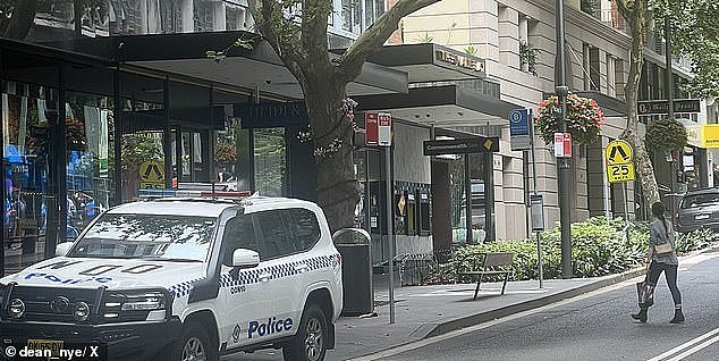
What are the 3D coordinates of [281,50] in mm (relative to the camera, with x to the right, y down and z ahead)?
(-1168, -1952, 17953)

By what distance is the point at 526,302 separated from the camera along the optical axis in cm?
2019

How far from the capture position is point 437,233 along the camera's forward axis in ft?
120

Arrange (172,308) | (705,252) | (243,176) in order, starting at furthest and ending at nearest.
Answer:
1. (705,252)
2. (243,176)
3. (172,308)

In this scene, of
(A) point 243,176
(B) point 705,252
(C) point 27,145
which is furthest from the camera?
(B) point 705,252

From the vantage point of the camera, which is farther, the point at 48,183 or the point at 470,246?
the point at 470,246

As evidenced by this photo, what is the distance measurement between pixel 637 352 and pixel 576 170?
102ft

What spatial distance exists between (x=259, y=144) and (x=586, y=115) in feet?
23.3

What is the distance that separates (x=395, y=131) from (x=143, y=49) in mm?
13146

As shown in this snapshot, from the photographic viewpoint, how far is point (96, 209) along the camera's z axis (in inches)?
775

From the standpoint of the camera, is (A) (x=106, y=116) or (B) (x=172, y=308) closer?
(B) (x=172, y=308)

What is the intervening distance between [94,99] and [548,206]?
77.2 ft

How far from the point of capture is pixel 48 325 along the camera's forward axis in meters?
10.7

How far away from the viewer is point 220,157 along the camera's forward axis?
23.8 metres

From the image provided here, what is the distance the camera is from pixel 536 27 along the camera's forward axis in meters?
39.7

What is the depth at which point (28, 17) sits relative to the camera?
17672 mm

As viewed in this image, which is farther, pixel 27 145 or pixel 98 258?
pixel 27 145

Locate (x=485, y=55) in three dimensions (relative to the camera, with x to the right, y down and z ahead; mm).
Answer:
(3672, -3640, 34688)

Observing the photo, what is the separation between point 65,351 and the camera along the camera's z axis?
416 inches

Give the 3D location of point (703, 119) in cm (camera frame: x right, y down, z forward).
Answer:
(1947, -343, 6756)

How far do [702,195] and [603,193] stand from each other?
17.7 feet

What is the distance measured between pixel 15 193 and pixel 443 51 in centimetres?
1013

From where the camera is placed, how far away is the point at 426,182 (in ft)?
113
